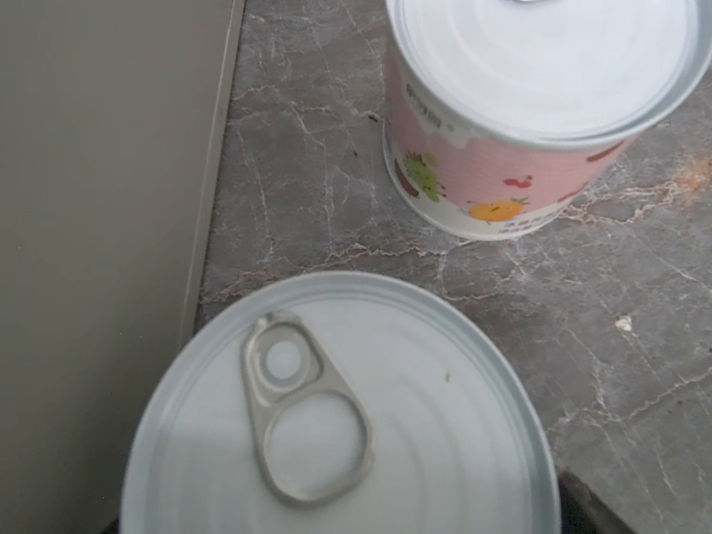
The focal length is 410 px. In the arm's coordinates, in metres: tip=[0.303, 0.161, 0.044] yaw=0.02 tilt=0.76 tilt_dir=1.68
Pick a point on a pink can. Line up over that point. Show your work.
Pink can: pixel (548, 22)
Spot straight below the gripper: (369, 473)
Error right in the image ≈ 0.046 m
Error up in the image ≈ 0.100 m
Image right, in the arm's axes = (cos(yaw), sin(yaw)) = (cos(0.02), sin(0.02)) = (1.000, 0.020)
Image up, in the arm's axes = (-sin(yaw), cos(yaw)) = (-0.020, 1.000)
Move = error right × image right + error up × image up = 0.046 × (1.000, 0.020) + 0.100 × (-0.020, 1.000) = (0.044, 0.101) m
Target = tip + move = (0.303, 0.161) + (0.044, 0.101) = (0.347, 0.262) m
Length of the move = √(0.044² + 0.101²) = 0.110 m
Lined up already (within 0.02 m)? 0.110 ≥ 0.02, so no
